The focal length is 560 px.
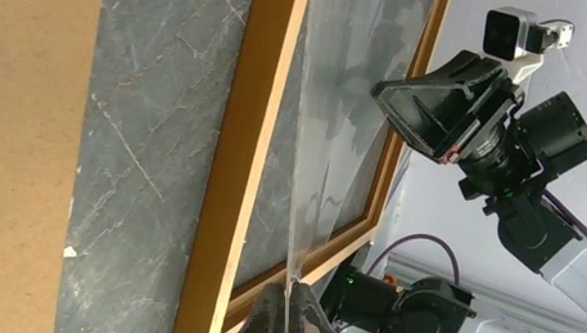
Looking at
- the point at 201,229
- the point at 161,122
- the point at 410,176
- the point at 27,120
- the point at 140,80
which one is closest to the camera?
the point at 27,120

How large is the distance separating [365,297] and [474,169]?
19.0 cm

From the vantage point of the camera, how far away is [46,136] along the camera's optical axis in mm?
160

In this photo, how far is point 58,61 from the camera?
0.511 ft

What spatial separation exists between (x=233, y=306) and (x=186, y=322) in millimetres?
55

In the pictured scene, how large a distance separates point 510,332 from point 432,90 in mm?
281

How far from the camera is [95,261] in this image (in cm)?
20.7

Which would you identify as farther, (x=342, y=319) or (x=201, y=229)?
(x=342, y=319)

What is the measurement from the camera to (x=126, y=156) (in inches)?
8.10

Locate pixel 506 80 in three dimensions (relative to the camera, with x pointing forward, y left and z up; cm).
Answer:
(50.4, -19.1, 7.6)

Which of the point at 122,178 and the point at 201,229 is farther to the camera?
the point at 201,229

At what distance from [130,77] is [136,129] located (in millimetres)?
20

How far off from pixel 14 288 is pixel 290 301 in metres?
0.094

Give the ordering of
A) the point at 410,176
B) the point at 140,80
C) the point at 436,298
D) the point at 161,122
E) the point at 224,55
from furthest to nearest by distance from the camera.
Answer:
the point at 410,176
the point at 436,298
the point at 224,55
the point at 161,122
the point at 140,80

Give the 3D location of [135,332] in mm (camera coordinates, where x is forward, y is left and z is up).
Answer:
(250, 73, -77)

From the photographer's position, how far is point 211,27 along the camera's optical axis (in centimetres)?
23.4

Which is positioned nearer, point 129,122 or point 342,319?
point 129,122

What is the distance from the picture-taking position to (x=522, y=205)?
0.541 m

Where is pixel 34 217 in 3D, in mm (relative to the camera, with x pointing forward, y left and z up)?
(163, 77, -15)

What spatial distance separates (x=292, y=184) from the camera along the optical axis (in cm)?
38.9

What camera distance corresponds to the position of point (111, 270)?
0.217 m

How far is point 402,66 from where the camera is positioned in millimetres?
608

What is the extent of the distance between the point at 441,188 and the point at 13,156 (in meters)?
0.805
